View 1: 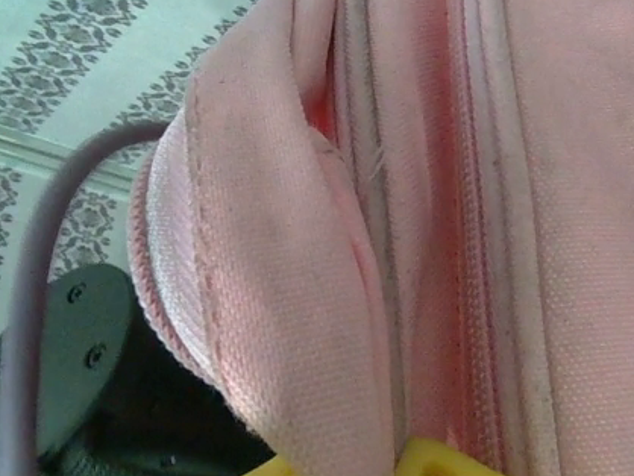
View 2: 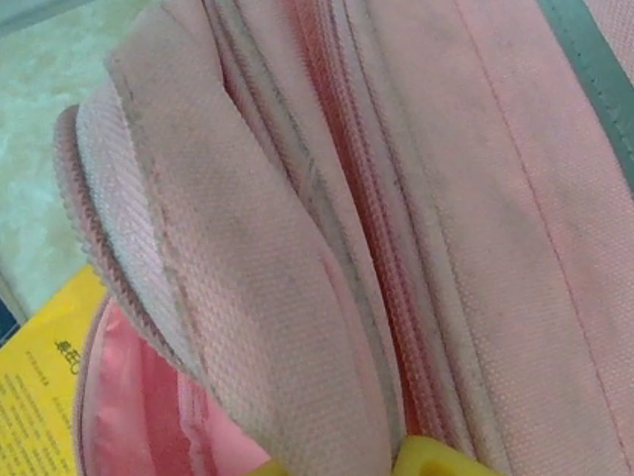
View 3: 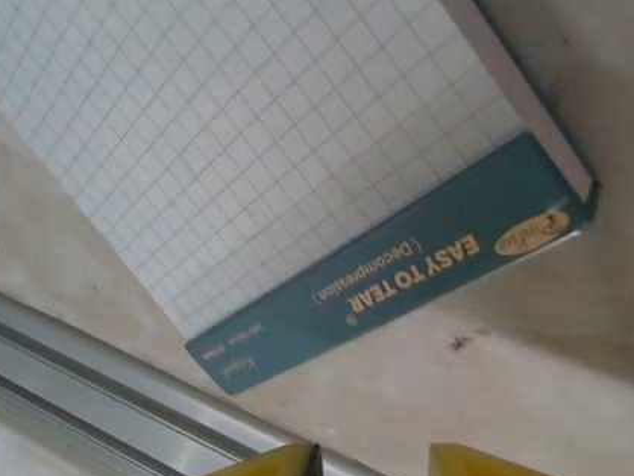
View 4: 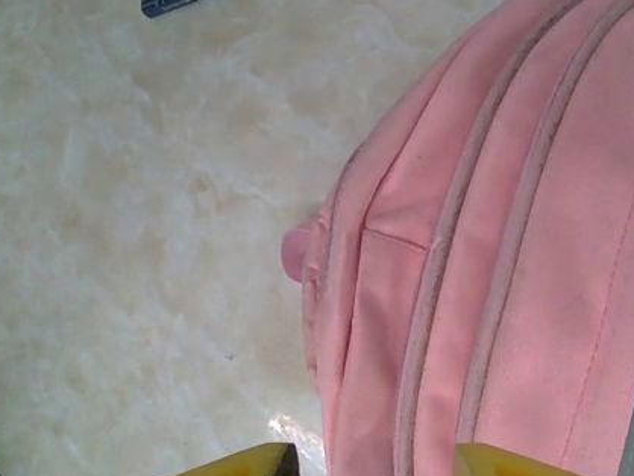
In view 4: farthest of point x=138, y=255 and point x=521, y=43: point x=138, y=255
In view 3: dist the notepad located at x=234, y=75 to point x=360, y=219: 1.2 inches
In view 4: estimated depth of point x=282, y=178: 14.3 inches
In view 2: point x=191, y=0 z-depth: 4.3 inches
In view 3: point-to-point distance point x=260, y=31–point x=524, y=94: 1.6 inches
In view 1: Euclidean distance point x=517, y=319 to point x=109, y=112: 30.0 inches
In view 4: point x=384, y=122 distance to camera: 9.3 inches
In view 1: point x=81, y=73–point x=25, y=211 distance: 9.8 inches
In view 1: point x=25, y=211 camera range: 33.6 inches
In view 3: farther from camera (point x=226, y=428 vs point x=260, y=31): point x=226, y=428
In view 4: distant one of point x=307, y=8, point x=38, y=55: point x=38, y=55
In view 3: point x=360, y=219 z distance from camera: 3.8 inches
